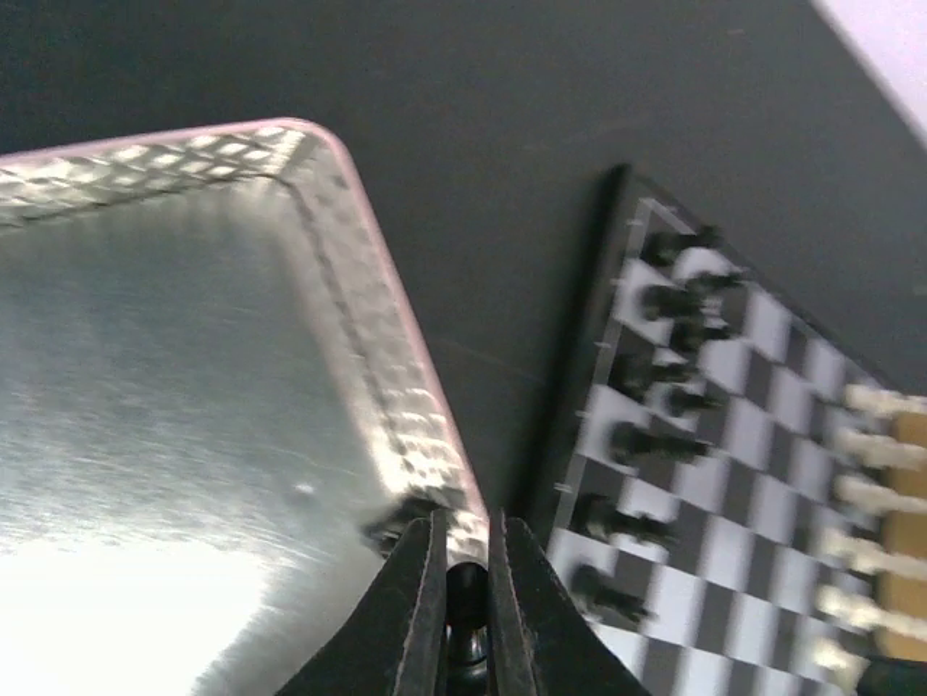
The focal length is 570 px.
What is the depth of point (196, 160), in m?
0.154
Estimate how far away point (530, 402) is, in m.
0.246
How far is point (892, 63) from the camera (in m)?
0.490
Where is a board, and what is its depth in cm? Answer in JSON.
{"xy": [735, 624], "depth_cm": 28.3}
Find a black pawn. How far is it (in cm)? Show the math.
Location: (594, 595)
Edges: (573, 579), (639, 623)
Size in pixels = sqrt((639 - 573)**2 + (623 - 579)**2) = 79 px
Actual size ~ 3.0 cm
Depth = focal length * actual size / size in pixels = 570 * 3.0 / 79 = 21.6 cm
